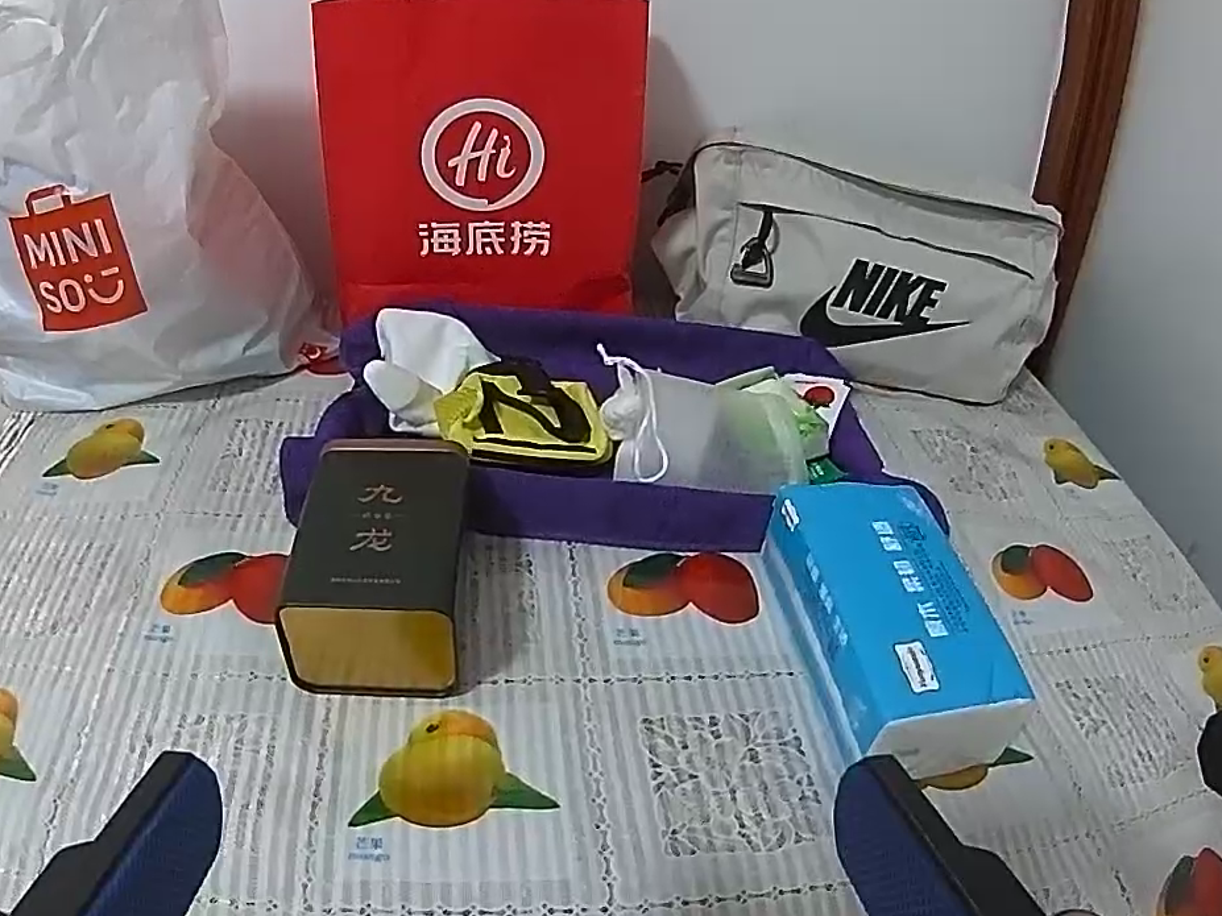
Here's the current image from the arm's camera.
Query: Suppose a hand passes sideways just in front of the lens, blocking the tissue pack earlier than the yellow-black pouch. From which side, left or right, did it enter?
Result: right
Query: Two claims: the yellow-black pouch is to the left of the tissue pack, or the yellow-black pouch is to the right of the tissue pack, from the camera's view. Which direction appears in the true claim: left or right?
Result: left
